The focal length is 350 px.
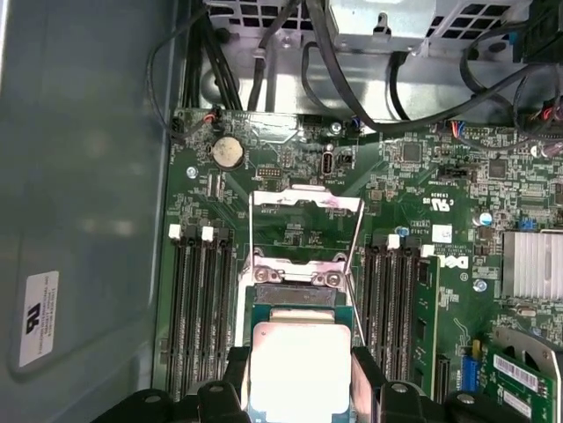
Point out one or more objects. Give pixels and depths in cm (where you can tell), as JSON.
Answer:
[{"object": "cpu", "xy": [299, 367], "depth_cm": 14.9}, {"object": "hinged plate", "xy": [275, 198]}]

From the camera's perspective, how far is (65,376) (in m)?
0.14

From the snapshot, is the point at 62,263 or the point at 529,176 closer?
the point at 62,263

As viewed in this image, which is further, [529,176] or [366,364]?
[529,176]

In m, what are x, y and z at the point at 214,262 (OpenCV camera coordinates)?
(-0.043, 0.031, 0.227)

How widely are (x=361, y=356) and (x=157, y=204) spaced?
154 mm

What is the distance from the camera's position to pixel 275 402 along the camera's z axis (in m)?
0.15

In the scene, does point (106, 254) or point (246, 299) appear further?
point (246, 299)

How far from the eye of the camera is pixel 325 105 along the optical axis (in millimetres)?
249

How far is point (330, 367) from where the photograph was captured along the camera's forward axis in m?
0.15

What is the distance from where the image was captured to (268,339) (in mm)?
149

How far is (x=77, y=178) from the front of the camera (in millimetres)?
132

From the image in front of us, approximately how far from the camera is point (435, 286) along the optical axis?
0.20 meters

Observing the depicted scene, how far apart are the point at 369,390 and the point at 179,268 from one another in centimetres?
14.8

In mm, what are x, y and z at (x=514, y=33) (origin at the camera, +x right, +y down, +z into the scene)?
(155, -120, 228)

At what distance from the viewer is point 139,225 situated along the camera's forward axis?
0.20 metres

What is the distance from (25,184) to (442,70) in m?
0.26

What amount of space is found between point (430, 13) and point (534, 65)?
0.338ft
